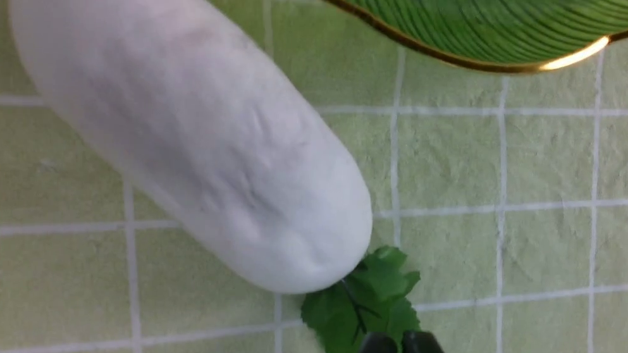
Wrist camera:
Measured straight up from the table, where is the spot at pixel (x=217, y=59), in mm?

47 mm

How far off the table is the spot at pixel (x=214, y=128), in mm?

50 mm

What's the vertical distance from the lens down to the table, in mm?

211 mm

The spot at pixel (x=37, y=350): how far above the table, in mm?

0 mm

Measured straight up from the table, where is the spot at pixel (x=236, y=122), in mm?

50 mm

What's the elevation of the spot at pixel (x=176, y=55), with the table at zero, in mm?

48 mm

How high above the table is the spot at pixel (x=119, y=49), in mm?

47 mm

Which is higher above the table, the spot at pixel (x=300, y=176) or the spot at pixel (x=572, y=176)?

the spot at pixel (x=300, y=176)

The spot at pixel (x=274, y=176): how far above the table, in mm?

50 mm

